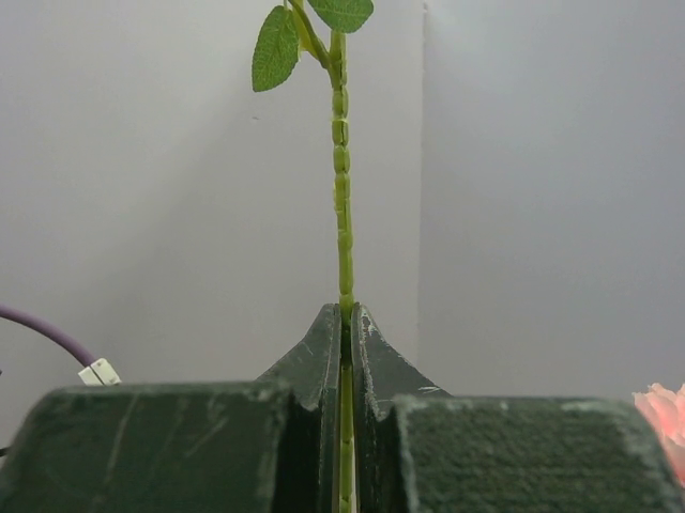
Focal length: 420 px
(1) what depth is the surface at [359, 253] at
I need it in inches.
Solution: about 25.1 in
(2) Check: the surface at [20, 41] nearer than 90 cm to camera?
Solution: yes
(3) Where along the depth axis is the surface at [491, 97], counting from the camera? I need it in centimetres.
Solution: about 58.8 cm
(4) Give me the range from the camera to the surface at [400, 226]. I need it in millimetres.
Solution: about 683 mm
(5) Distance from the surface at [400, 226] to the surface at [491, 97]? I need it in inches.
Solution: about 9.0 in
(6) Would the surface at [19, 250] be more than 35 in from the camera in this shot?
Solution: no
